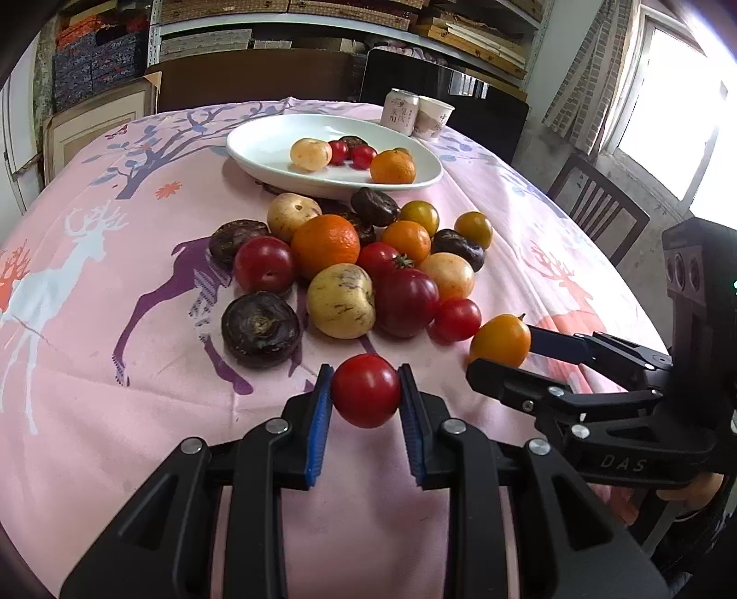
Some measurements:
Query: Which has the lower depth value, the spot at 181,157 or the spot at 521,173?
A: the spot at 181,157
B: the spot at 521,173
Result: A
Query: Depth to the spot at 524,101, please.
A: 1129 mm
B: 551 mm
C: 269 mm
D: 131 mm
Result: A
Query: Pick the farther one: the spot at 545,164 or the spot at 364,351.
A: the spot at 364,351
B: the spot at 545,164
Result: B
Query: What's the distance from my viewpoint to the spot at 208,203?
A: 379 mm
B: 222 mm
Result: B
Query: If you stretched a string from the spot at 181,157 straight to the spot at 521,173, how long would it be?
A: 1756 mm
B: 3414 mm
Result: A
